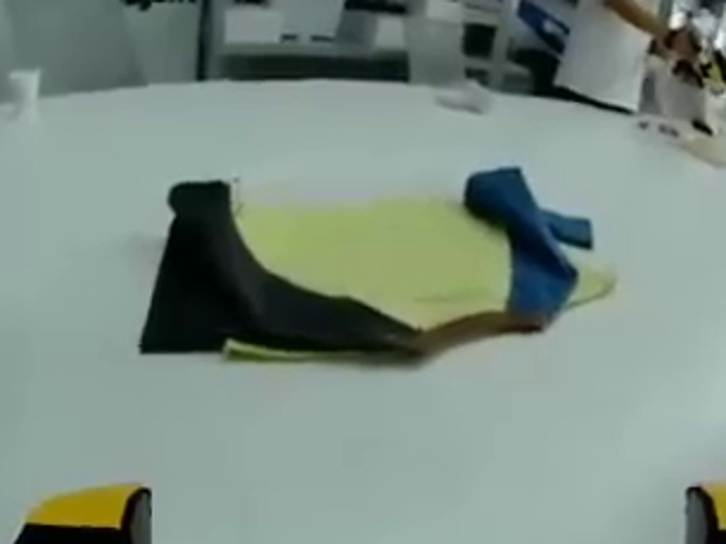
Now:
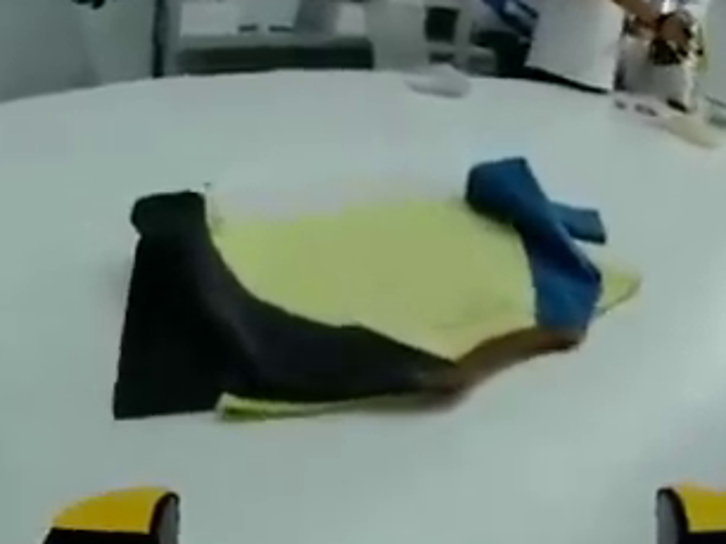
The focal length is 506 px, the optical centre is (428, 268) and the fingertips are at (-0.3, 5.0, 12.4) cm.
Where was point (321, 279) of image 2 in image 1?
[326, 259]
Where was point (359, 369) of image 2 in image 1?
[346, 331]
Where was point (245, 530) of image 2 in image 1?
[233, 444]
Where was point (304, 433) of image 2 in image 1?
[295, 376]
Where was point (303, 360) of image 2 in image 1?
[299, 320]
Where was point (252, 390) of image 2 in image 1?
[253, 338]
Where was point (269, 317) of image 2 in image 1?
[276, 286]
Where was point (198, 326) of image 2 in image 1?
[215, 291]
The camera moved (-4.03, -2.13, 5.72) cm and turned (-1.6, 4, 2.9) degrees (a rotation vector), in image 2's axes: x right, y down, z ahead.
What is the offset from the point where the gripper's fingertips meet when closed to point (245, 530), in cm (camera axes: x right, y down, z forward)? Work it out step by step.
Match in image 1: (233, 444)
Lens distortion: too large to triangulate
Depth ≈ 19.4 cm
Right of the camera ≈ -8.2 cm
Down from the camera ≈ 11.7 cm
From the fingertips = (right, down, depth) - fingertips = (-8.2, 11.7, 19.4) - (-0.3, 5.0, 12.4) = (-7.9, 6.7, 7.0) cm
Between the fingers? no
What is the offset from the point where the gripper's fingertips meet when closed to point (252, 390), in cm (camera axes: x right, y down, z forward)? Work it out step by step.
Match in image 1: (253, 338)
Lens distortion: small
Without the rotation = (253, 338) rotated by (1.6, -4, -2.9) degrees = (217, 335)
Disparity in y = 335 - 390 = -55 px
Pixels from centre = 335 - 268 = 67 px
Depth = (focal length * move down - pixels from centre * move ahead) / disparity = (506 * (-2.13) - 67 * 5.72) / (-55) = (-1077.78 - 383.24) / (-55) = -1461.02 / (-55) = 26.6 cm
Right of the camera ≈ -9.8 cm
Down from the camera ≈ 6.8 cm
From the fingertips = (right, down, depth) - fingertips = (-9.8, 6.8, 26.6) - (-0.3, 5.0, 12.4) = (-9.5, 1.8, 14.2) cm
Between the fingers? no
